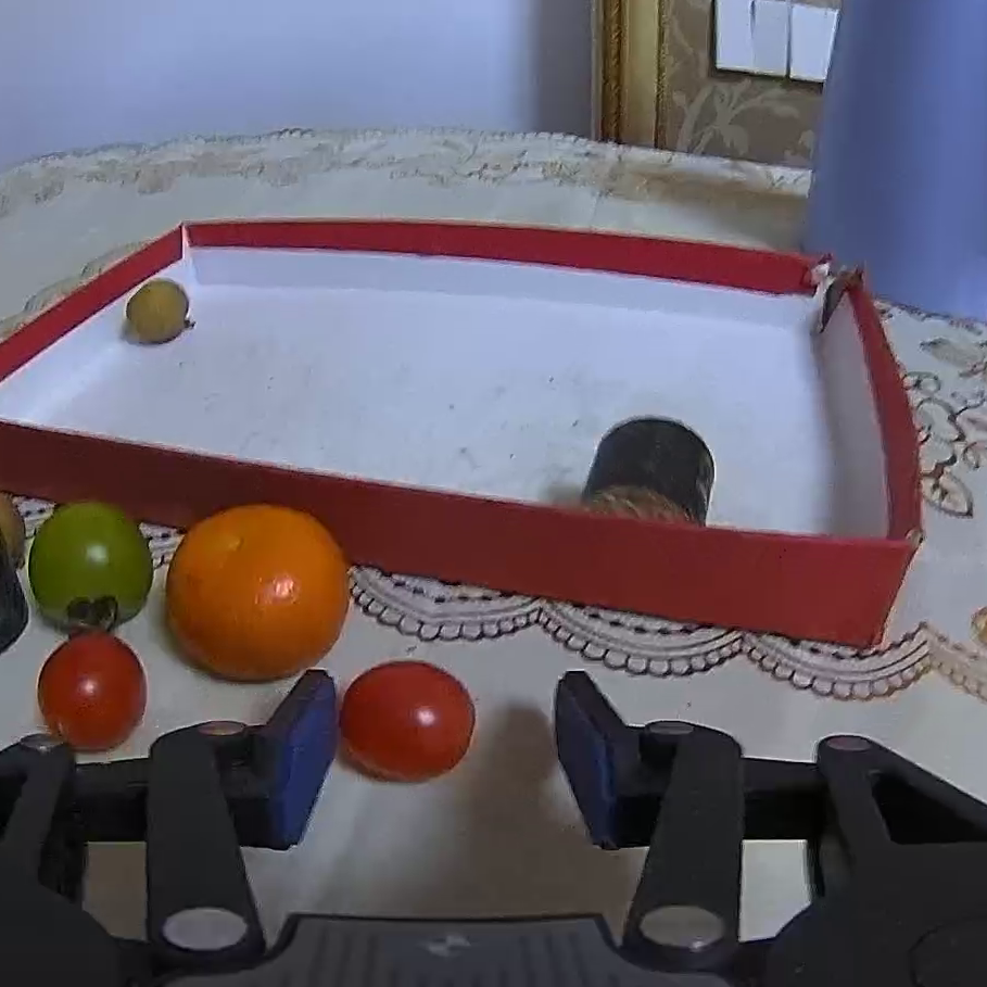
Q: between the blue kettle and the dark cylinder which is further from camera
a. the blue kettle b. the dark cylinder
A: a
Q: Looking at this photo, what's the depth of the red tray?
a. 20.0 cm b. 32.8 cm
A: a
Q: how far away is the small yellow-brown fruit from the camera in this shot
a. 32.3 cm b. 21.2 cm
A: a
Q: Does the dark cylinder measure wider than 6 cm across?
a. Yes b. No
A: b
